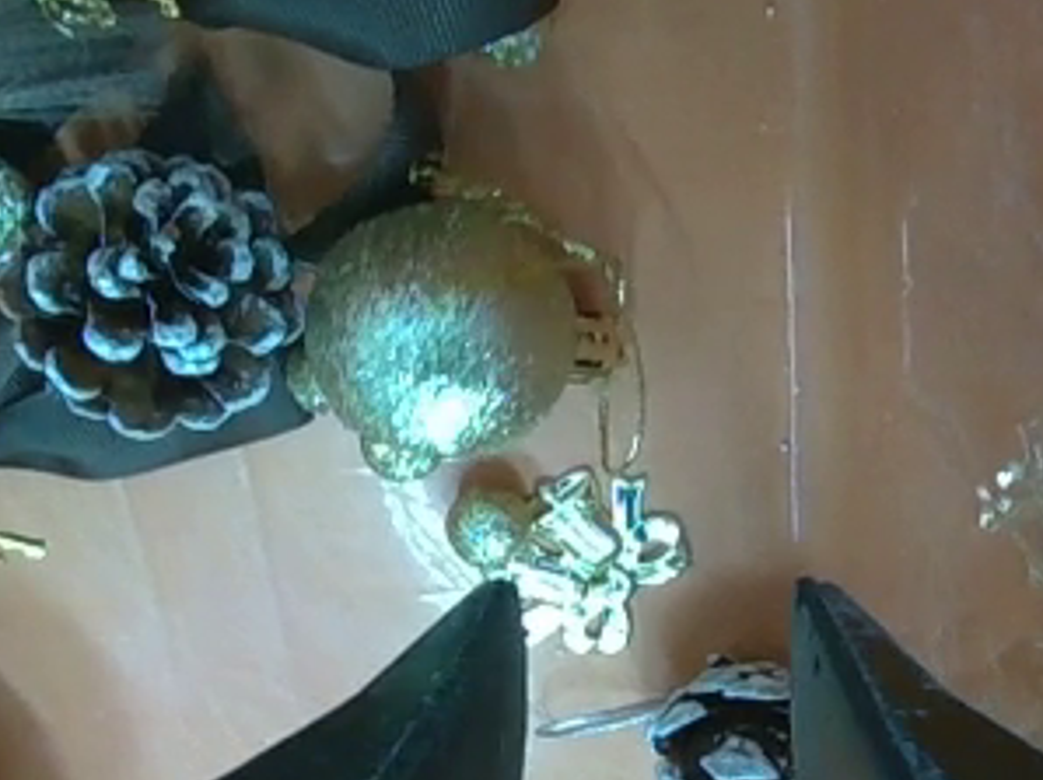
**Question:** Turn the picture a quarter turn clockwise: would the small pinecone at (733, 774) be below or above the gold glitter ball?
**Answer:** below

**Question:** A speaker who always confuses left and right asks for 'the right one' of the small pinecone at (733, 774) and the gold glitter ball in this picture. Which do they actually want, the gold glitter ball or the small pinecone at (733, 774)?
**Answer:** the gold glitter ball

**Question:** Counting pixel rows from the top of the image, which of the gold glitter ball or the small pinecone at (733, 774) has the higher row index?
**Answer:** the small pinecone

